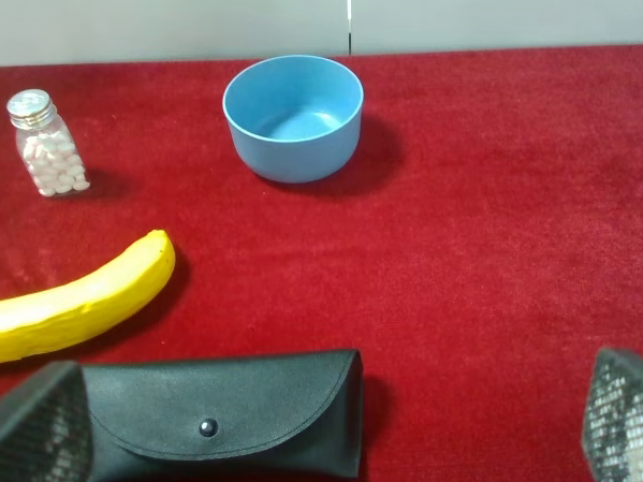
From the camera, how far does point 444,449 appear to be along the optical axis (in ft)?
1.242

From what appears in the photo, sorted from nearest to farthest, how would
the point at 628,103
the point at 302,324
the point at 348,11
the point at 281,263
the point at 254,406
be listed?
the point at 254,406, the point at 302,324, the point at 281,263, the point at 628,103, the point at 348,11

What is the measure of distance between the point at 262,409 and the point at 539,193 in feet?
0.933

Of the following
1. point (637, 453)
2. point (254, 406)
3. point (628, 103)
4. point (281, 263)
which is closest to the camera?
point (637, 453)

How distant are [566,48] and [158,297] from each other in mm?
459

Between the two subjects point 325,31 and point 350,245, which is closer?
point 350,245

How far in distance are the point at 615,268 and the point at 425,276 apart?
5.16 inches

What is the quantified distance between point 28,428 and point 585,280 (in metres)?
0.426

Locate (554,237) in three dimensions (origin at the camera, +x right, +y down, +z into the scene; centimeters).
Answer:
(17.1, -0.2, 48.1)

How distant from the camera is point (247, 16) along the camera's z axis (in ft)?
2.085

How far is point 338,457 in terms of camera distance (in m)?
0.365

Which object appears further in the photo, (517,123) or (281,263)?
(517,123)

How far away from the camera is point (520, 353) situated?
417 mm

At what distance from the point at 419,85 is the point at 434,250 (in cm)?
20.6

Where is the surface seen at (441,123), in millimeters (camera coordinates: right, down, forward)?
(106, -103, 574)

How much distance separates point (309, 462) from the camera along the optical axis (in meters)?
0.360

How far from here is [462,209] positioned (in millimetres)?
504

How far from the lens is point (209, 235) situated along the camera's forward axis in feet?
1.636

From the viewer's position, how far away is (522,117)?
57.4 cm

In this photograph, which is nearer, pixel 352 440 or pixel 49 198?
pixel 352 440

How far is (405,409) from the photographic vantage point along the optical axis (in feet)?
1.300

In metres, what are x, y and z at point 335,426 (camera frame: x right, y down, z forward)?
(0.008, 0.105, 0.367)
